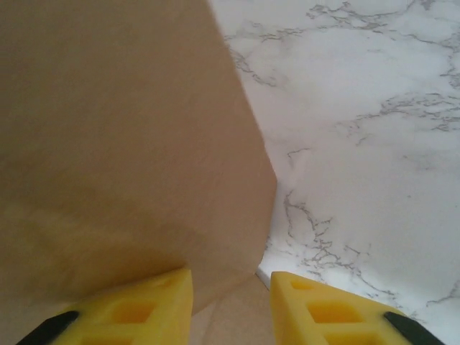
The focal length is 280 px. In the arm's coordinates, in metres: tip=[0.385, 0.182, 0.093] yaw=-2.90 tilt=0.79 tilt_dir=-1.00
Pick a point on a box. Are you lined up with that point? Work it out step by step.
Box: pixel (215, 158)
Spot straight below the gripper: (275, 275)
Gap right in the image: about 0.001 m
Gap up in the image: about 0.038 m
Image right, in the arm's axes = (cos(yaw), sin(yaw)) = (cos(-2.90), sin(-2.90)) = (-0.971, -0.239)
Image up, in the arm's axes = (-sin(yaw), cos(yaw)) = (0.239, -0.971)
Move = gap right * image right + gap up * image up = 0.001 * (-0.971, -0.239) + 0.038 * (0.239, -0.971) = (0.008, -0.037) m
Goal = tip + move = (0.385, 0.182) + (0.008, -0.037) = (0.393, 0.145) m
Distance to move = sqrt(0.008^2 + (-0.037)^2) = 0.038 m
Lined up (within 0.02 m)? 0.038 >= 0.02, so no
